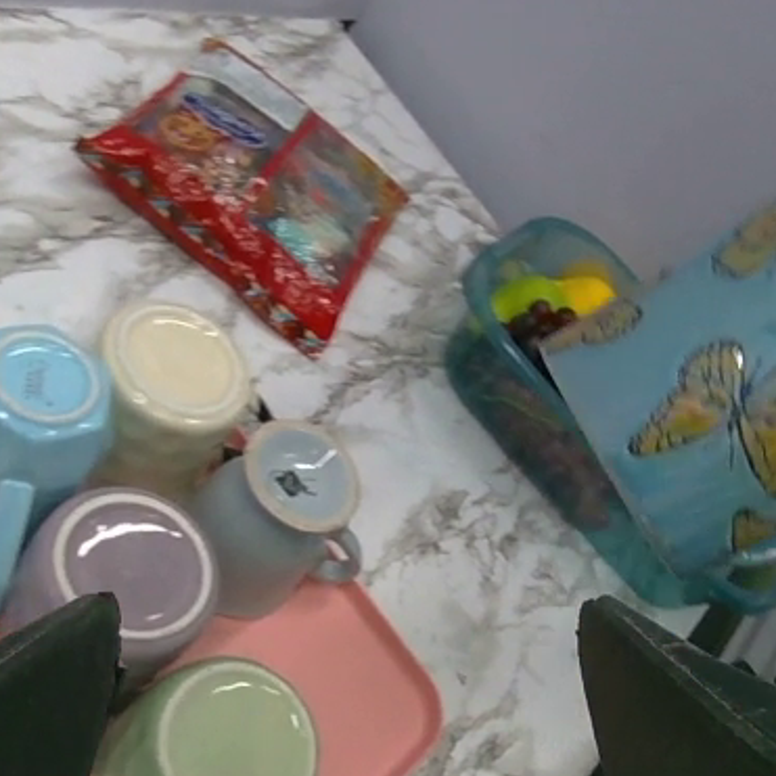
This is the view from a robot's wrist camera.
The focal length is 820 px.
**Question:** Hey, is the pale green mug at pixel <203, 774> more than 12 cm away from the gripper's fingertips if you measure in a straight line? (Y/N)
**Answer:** Y

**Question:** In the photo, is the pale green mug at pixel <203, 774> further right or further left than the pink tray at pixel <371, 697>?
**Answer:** left

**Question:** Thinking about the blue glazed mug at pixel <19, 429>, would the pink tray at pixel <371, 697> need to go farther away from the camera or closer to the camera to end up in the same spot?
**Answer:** closer

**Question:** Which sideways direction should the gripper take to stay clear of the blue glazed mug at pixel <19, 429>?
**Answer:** right

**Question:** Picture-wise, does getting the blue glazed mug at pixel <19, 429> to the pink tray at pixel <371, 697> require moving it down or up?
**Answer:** down

